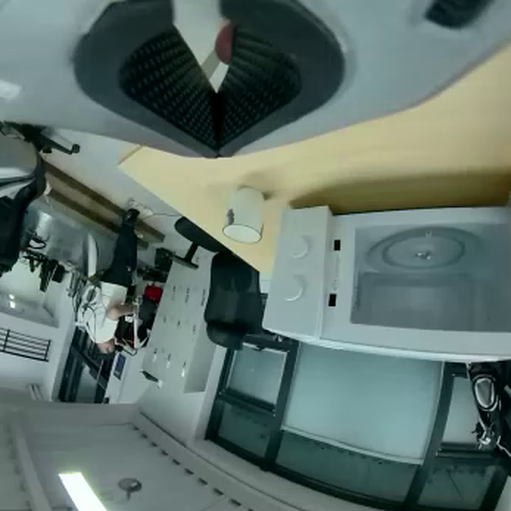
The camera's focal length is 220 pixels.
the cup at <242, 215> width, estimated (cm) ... 7
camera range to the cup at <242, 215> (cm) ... 39
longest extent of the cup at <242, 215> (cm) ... 11
